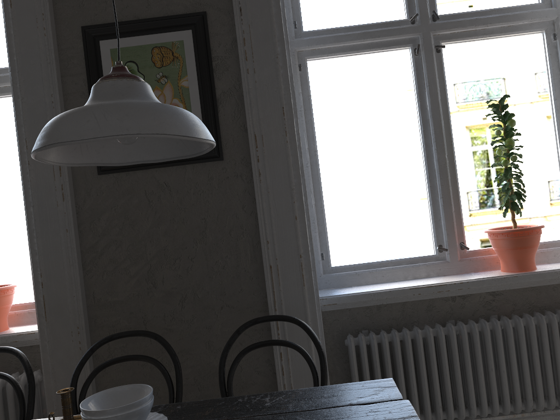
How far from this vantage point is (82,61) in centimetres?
201

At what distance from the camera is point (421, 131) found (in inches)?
94.1

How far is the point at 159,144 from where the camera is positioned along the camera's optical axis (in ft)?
4.03

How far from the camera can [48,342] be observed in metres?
1.96

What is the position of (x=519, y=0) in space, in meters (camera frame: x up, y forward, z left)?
(2.58, 5.97, -2.70)

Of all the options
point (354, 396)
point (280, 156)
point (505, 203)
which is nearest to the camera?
point (354, 396)

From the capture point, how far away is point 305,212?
1.99m

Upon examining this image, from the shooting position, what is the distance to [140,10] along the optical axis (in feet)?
6.59

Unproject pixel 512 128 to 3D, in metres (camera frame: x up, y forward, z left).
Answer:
(0.38, 2.22, -0.97)

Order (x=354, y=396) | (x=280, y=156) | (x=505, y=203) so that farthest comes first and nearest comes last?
(x=505, y=203)
(x=280, y=156)
(x=354, y=396)

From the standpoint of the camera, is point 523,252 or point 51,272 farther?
point 523,252

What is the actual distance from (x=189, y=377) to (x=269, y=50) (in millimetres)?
1377

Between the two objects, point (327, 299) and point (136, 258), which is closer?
point (136, 258)

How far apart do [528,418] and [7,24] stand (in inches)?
110

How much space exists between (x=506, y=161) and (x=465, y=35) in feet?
2.20

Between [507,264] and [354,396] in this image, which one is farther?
[507,264]

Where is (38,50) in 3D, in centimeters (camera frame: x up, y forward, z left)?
(65, 198, 107)

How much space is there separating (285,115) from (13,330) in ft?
5.26

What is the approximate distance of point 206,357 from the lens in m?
1.99

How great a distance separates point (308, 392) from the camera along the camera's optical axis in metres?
1.50

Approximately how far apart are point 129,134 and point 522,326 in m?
1.86

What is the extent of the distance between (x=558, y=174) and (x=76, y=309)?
5744 millimetres

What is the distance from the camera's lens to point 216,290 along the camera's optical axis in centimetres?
199
